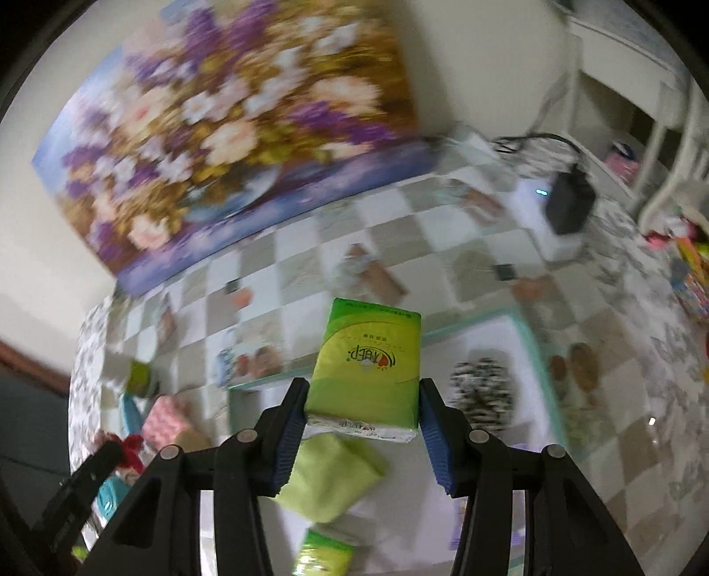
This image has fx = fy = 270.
> Which sits in front relative to the camera, the green cloth at (336, 471) or the green tissue pack at (365, 376)? Answer in JSON.
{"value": "green tissue pack"}
> what depth is the black adapter at (572, 196) at
Measure in m. Answer in JSON.
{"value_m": 0.188}
> The green tissue pack at (365, 376): how wide (m)? Answer in JSON.
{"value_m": 0.042}
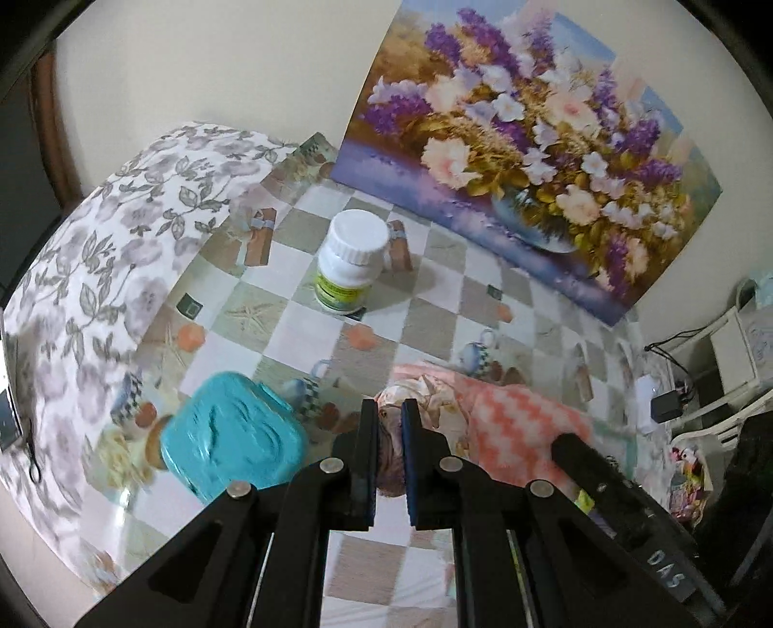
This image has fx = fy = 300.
> Which sits in front relative to the camera, the flower painting at (497, 121) or the jar at (350, 260)? Answer in JSON.
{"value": "jar"}
> The jar at (350, 260): how wide (m)? Answer in JSON.
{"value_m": 0.058}
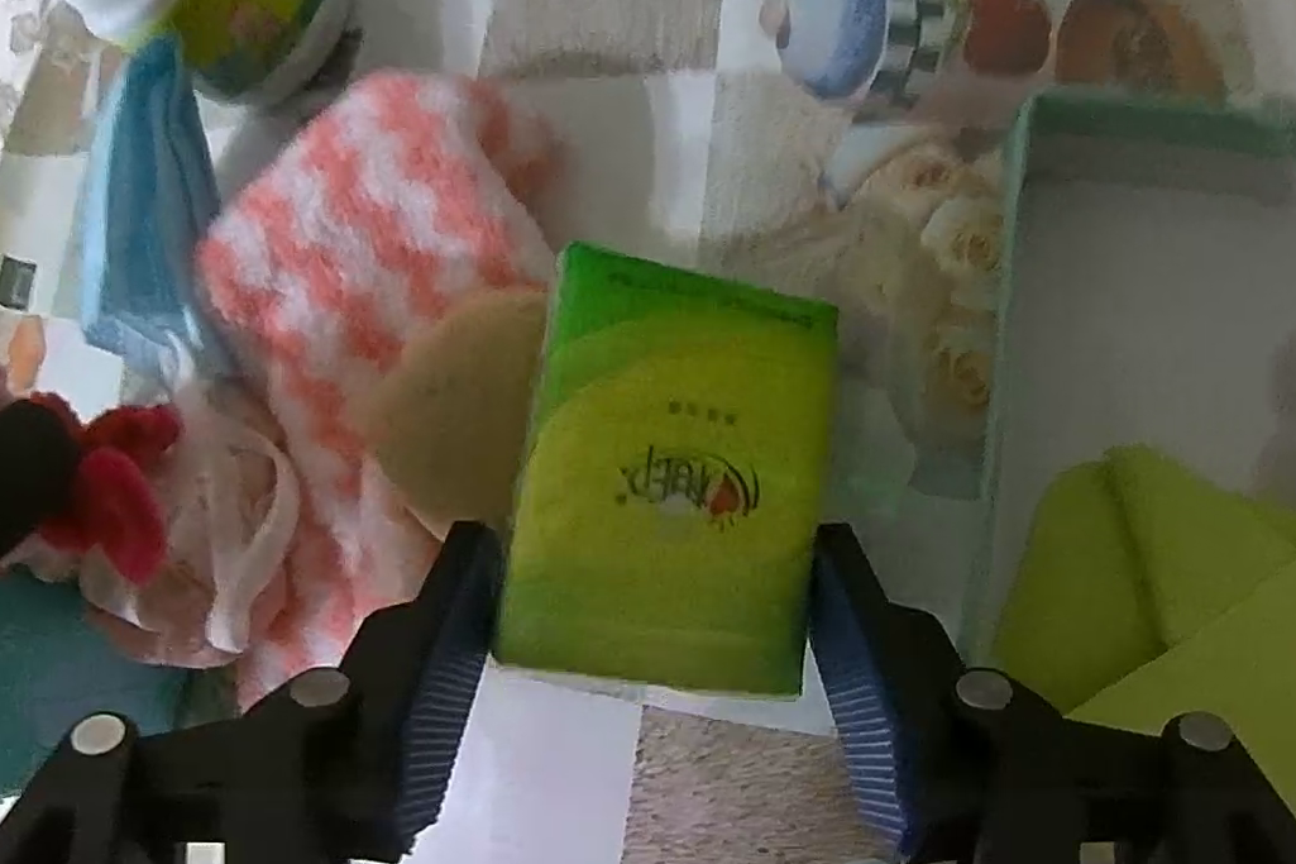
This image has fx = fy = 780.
> Which sits in front relative to the camera, the green cloth at (1206, 564) or the pink striped cloth at (391, 211)? Answer in JSON.
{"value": "green cloth"}
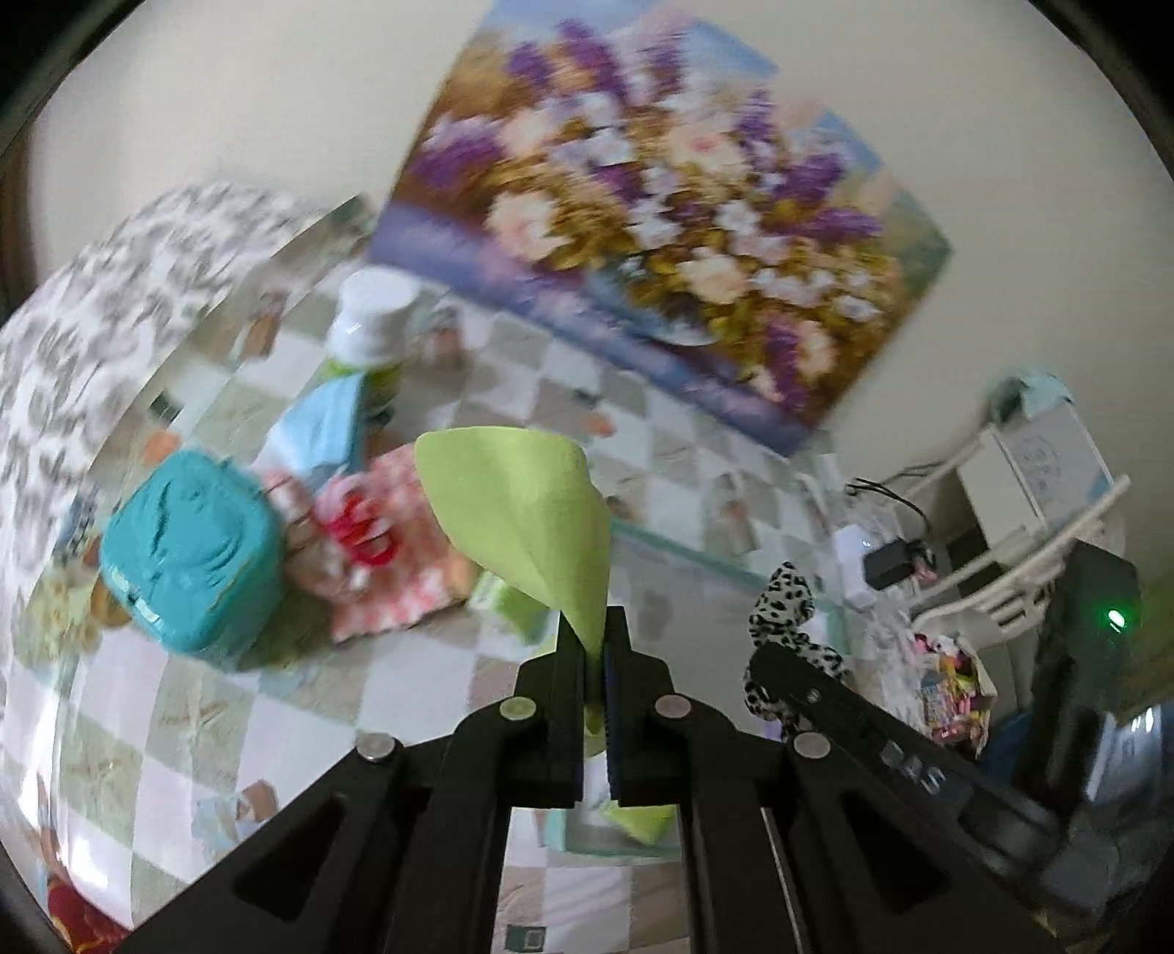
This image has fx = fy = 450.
> Which sits in front relative to the camera, the teal case at (221, 584) or the lime-green cloth at (515, 501)? Answer in JSON.
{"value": "lime-green cloth"}
